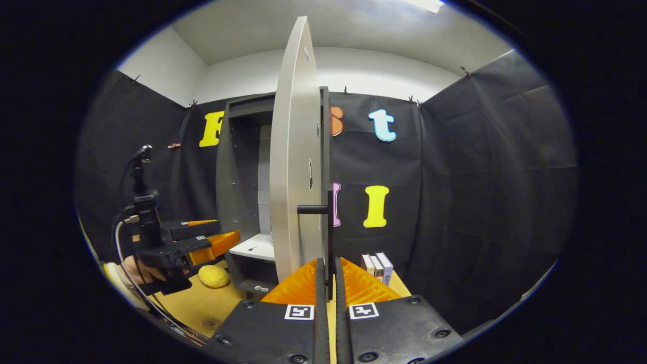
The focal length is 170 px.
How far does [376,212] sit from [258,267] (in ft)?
2.52

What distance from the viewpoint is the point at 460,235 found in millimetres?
685

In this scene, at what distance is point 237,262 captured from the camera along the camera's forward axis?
534 millimetres

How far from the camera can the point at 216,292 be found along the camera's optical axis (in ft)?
1.81

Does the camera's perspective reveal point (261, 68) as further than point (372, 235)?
Yes

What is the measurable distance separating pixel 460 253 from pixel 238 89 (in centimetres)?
222.7

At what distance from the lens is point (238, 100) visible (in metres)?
0.53

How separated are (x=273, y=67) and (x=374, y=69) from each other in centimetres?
100.3

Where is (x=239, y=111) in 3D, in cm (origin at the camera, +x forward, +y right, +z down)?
(55.3, -32.8, -31.0)

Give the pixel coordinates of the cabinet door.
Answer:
(295, 162)

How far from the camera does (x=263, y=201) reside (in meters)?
0.77

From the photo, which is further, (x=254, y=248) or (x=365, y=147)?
(x=365, y=147)

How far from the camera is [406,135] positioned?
105.5 centimetres

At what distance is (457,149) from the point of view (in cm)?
76.1

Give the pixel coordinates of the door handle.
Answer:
(330, 226)

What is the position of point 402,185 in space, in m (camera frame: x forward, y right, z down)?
(1.024, 0.513, 0.029)

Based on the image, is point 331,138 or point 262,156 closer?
point 331,138

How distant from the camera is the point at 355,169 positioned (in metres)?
1.02

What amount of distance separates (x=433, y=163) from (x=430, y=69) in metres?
1.56
